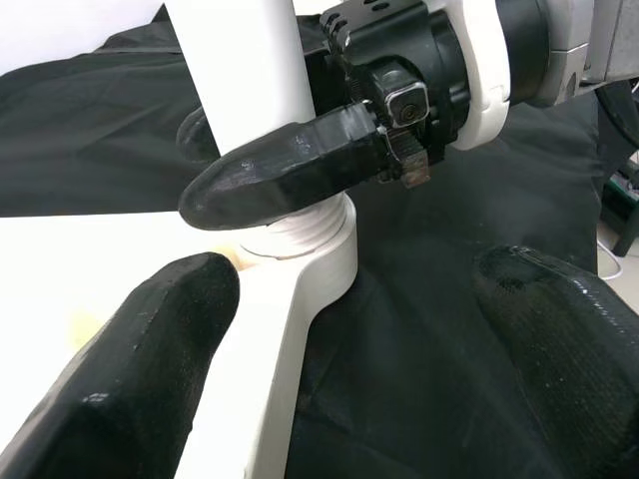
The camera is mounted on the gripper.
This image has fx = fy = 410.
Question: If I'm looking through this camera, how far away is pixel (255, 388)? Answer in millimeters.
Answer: I'd estimate 145 millimeters.

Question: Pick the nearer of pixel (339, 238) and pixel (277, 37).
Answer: It's pixel (277, 37).

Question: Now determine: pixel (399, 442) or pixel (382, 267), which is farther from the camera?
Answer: The farther one is pixel (382, 267).

